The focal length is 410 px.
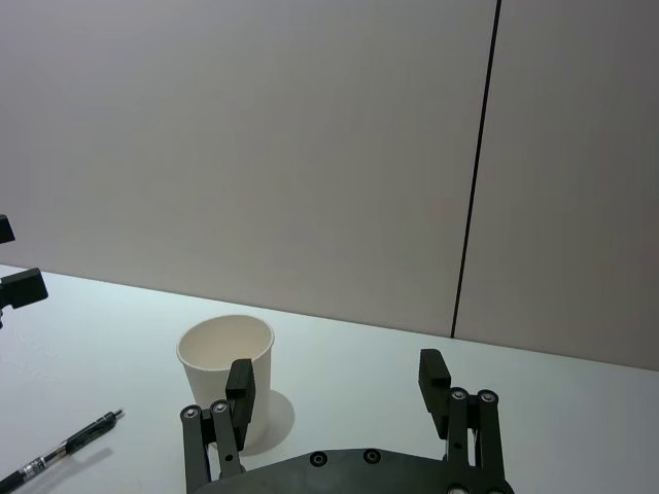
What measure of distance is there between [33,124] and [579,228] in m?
0.793

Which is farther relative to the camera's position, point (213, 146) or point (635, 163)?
point (213, 146)

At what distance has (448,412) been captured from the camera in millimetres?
138

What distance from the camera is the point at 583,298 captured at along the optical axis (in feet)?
1.563

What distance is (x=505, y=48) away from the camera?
1.355 ft

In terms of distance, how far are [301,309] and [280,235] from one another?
117 mm

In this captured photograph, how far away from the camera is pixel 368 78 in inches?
18.27

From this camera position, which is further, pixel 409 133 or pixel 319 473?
pixel 409 133

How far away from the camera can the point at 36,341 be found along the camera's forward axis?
0.560 m

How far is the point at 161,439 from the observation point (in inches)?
16.11

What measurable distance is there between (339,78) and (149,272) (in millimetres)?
437

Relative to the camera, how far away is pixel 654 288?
44.9 centimetres

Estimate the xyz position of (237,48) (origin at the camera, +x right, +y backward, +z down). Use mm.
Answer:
(-111, -498, -245)

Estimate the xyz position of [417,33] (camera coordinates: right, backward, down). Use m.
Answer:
(0.097, -0.433, -0.230)

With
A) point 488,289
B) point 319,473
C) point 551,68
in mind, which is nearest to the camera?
point 319,473

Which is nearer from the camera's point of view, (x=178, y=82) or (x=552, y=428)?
(x=552, y=428)

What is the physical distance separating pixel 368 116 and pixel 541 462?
15.86 inches

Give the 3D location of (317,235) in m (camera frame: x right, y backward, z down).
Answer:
(-0.013, -0.552, -0.017)

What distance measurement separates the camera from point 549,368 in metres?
0.496

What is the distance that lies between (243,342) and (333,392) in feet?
0.424

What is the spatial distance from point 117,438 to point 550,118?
55.7cm

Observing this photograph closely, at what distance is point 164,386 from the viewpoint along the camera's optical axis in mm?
477

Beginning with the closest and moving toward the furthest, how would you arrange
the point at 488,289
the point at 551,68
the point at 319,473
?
the point at 319,473, the point at 551,68, the point at 488,289
